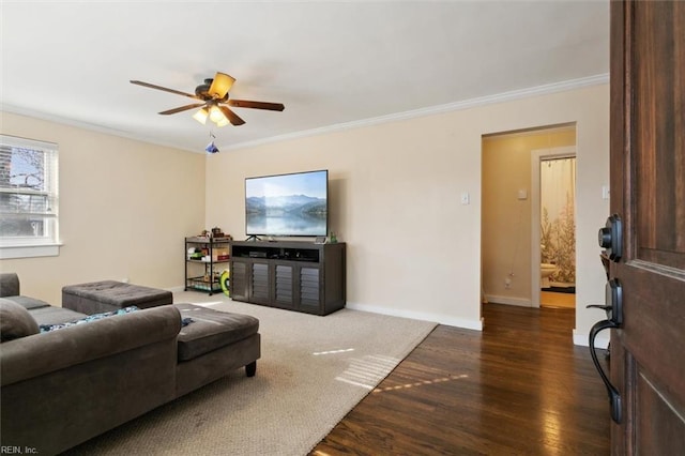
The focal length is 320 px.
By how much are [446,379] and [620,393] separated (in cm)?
172

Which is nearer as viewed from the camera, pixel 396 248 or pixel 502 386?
pixel 502 386

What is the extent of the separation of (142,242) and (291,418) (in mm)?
4033

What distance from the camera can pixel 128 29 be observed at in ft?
7.02

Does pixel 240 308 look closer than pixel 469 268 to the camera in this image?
No

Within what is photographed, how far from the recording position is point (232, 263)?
4570 mm

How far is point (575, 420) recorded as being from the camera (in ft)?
5.98

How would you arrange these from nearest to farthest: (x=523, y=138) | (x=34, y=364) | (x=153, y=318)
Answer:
1. (x=34, y=364)
2. (x=153, y=318)
3. (x=523, y=138)

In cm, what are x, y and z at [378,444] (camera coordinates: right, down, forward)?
(18, 110, 162)

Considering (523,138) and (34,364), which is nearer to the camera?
(34,364)

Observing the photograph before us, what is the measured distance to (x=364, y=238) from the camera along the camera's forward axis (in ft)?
13.3

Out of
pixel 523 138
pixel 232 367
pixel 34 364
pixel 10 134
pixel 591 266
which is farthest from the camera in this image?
pixel 523 138

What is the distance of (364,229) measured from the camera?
4059 mm

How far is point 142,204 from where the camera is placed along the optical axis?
4.71 meters

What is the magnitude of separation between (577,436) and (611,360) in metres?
1.30

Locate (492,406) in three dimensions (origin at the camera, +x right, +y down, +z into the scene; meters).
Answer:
(0.92, 1.09, 1.95)

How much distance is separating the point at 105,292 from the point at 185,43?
7.22 feet

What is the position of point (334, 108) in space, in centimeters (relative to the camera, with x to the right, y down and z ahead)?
(-9, -134, 359)

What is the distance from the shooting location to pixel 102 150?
14.0 feet

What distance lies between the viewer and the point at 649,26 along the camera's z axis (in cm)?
58

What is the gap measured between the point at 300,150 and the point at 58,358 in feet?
12.1

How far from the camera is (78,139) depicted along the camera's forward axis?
4047mm

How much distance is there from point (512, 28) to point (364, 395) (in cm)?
262
